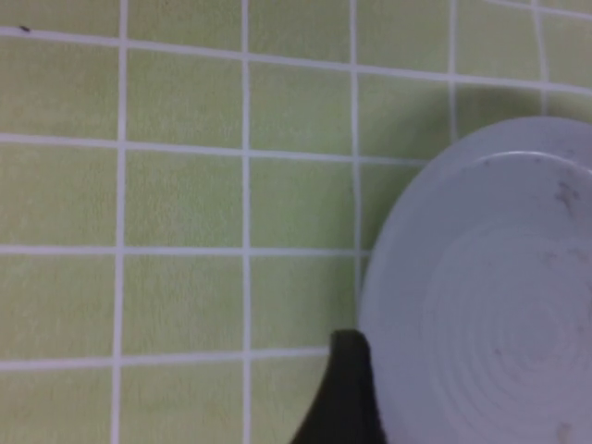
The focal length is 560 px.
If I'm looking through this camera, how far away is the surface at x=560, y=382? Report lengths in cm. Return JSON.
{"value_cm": 26.8}
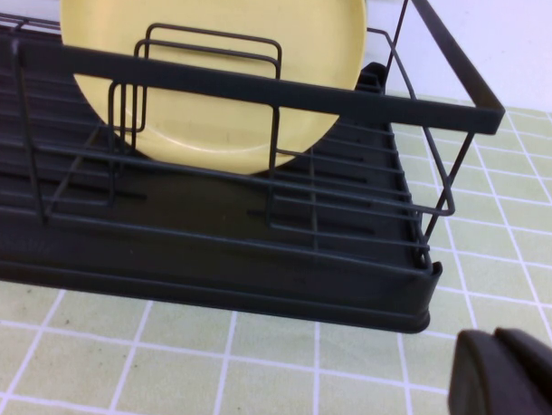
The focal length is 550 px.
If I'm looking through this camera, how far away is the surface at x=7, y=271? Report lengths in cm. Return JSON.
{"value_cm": 33.7}
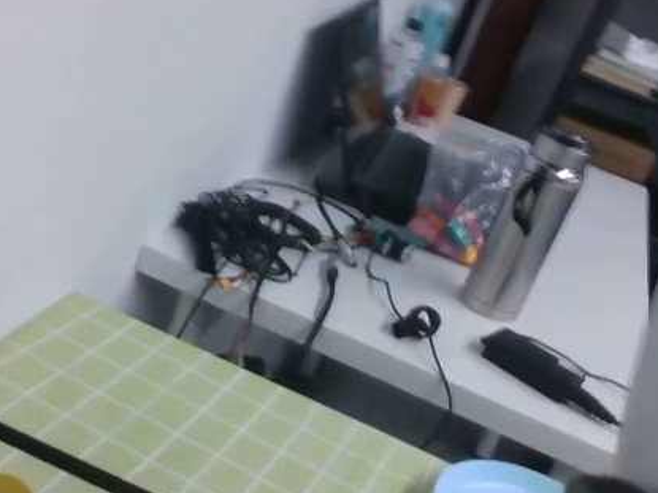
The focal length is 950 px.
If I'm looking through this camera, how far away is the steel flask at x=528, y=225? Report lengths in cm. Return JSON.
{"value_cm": 111.3}
